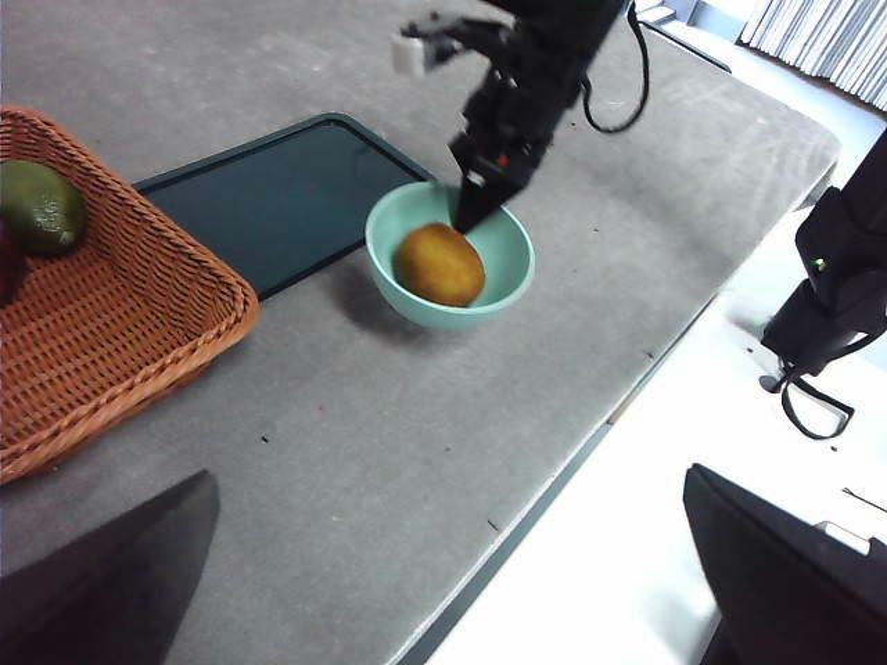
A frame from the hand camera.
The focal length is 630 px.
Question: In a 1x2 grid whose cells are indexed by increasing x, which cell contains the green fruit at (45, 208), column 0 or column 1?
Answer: Column 0

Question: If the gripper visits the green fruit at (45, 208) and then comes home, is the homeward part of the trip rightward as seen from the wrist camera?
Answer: Yes

